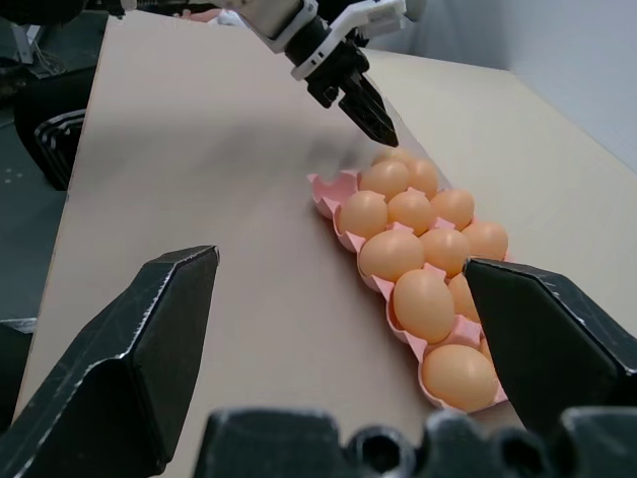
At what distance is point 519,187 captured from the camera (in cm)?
50.8

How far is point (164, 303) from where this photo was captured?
67 mm

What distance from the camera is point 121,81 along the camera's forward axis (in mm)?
463

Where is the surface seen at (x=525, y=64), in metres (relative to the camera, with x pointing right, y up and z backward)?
(0.440, 0.371, -0.843)

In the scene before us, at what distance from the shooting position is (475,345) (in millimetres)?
260

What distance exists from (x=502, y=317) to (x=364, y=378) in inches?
7.44

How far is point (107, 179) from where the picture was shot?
339mm

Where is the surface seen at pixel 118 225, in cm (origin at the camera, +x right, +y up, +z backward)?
(-15.3, 1.0, -30.5)

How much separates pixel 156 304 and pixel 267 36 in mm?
368

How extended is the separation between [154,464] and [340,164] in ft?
1.29

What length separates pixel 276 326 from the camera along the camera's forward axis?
272 millimetres

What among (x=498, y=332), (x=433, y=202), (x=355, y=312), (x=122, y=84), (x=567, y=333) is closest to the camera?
(x=567, y=333)

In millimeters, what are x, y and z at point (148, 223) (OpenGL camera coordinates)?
(-133, 12, -312)

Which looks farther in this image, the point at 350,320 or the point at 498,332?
the point at 350,320

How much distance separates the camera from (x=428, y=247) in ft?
1.01

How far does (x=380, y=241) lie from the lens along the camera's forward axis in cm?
29.1

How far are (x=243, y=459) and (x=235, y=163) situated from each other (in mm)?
375

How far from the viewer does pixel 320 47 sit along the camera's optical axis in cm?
36.2

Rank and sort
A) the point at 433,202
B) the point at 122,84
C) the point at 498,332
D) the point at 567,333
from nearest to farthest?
1. the point at 567,333
2. the point at 498,332
3. the point at 433,202
4. the point at 122,84

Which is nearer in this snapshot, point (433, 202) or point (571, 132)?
point (433, 202)

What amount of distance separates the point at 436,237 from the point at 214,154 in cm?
22.9

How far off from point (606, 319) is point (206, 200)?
12.58 inches

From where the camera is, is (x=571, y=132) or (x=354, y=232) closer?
(x=354, y=232)
